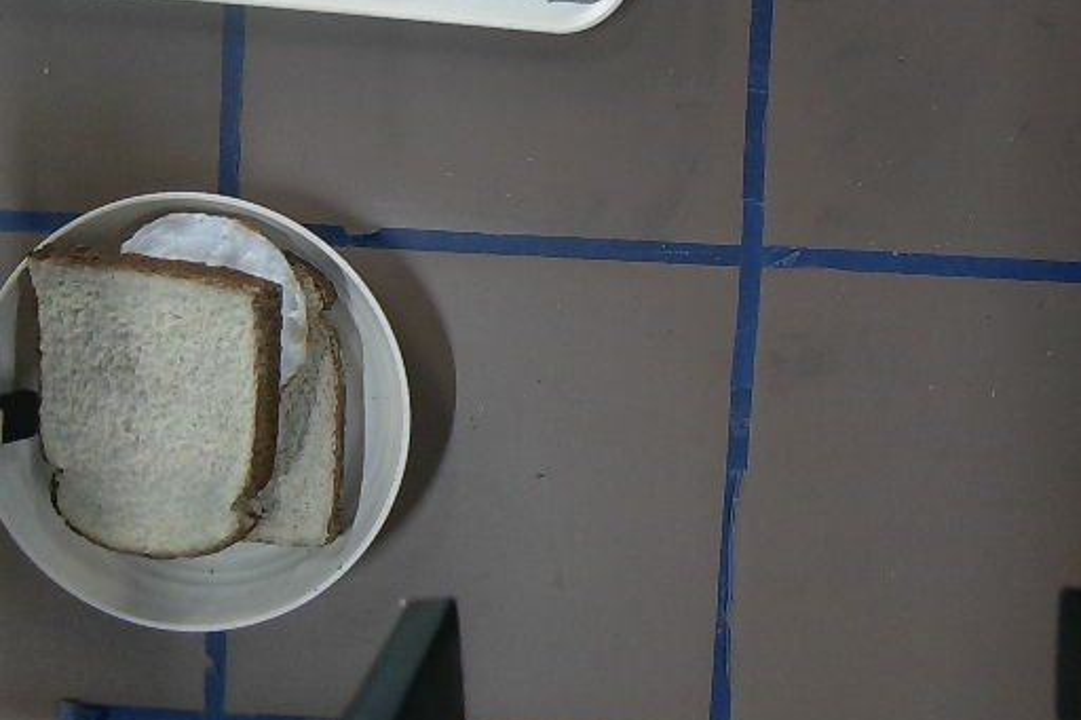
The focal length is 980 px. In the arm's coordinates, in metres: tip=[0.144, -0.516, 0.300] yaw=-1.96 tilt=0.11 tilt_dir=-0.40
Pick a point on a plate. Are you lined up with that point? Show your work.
Plate: at (237, 588)
Going straight down, the gripper lands at: (708, 385)
Offset right in the picture ≈ -0.223 m
Offset up in the picture ≈ -0.091 m
Picture right, in the arm's axes = (cos(yaw), sin(yaw)) = (cos(-1.96), sin(-1.96)) = (-0.379, -0.925)
Picture up, in the arm's axes = (-sin(yaw), cos(yaw)) = (0.925, -0.379)
Move = offset right × picture right + offset up × picture up = -0.223 × (-0.379, -0.925) + (-0.091) × (0.925, -0.379) = (0.000, 0.241) m
Target = tip + move = (0.144, -0.516) + (0.000, 0.241) = (0.144, -0.275) m
Distance to move = √(0.000² + 0.241²) = 0.241 m
Lined up (within 0.02 m)? 0.241 ≥ 0.02, so no
